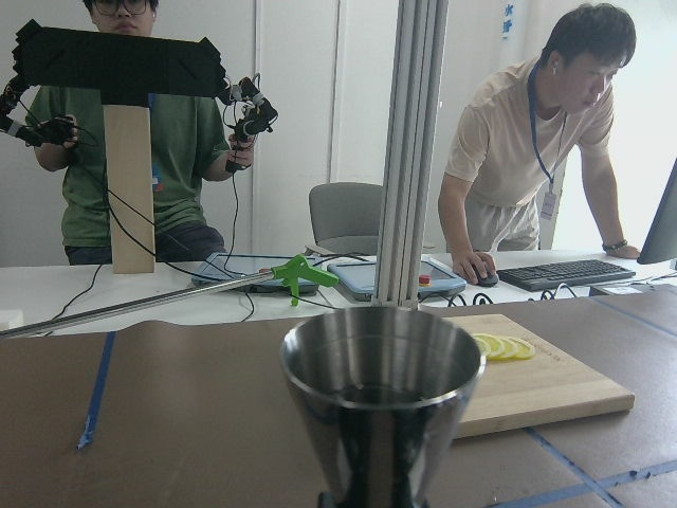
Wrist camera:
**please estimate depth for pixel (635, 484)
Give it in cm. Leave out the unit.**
41.0

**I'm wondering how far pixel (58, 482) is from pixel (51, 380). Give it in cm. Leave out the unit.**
16.9

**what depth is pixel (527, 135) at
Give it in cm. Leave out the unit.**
151.5

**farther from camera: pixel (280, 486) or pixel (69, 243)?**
pixel (69, 243)

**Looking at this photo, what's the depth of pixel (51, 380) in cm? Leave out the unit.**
51.3

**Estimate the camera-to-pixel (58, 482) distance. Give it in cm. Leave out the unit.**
37.4

